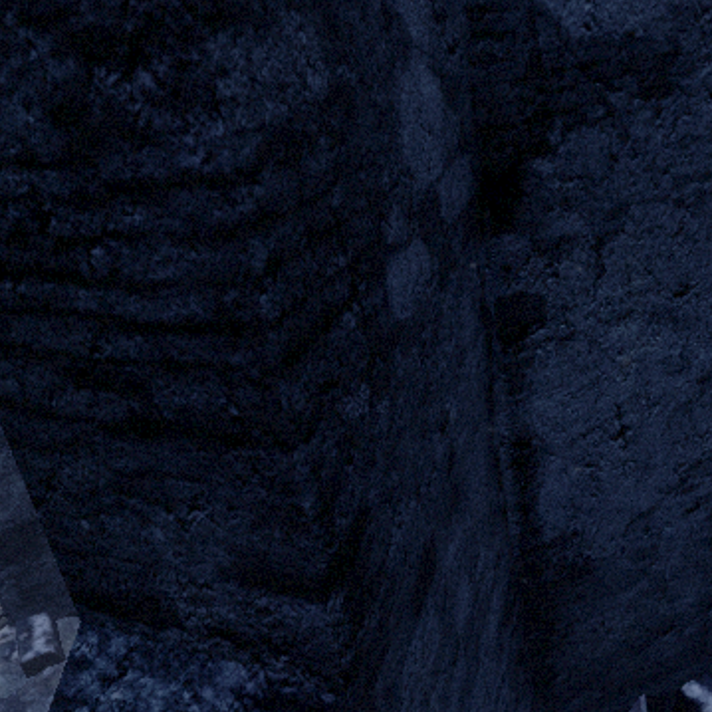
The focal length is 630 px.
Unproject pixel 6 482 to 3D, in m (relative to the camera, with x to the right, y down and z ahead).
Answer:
(-2.26, 0.83, 4.33)

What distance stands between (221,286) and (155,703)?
0.83 metres

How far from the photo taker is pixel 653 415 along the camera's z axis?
2.57 meters

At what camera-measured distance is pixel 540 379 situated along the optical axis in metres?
2.35

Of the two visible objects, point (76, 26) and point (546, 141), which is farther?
point (546, 141)

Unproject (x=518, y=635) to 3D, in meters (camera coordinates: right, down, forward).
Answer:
(0.69, 1.18, 2.63)

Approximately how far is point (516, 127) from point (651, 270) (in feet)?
2.61

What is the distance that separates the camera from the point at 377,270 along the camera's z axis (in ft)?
3.93

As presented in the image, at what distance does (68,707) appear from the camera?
127 centimetres

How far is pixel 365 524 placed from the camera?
1.15m

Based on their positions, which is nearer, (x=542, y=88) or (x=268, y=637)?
(x=268, y=637)

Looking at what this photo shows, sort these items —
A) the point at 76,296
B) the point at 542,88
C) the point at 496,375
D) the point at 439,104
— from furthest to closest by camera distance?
the point at 496,375 → the point at 542,88 → the point at 439,104 → the point at 76,296

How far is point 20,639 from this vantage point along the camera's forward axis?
447 cm

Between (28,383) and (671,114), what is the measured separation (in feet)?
6.97

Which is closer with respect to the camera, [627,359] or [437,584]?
[437,584]

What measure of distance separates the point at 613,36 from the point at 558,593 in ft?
7.31

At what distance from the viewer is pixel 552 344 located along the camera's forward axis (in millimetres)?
2309

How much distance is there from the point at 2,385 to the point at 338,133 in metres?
0.71

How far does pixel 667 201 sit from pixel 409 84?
1.34 meters

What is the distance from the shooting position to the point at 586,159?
2095 millimetres

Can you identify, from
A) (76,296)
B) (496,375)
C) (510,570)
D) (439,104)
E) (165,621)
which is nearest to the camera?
(76,296)

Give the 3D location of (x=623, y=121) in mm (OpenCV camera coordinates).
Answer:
(912, -793, 2085)

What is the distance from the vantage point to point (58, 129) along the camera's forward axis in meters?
0.86
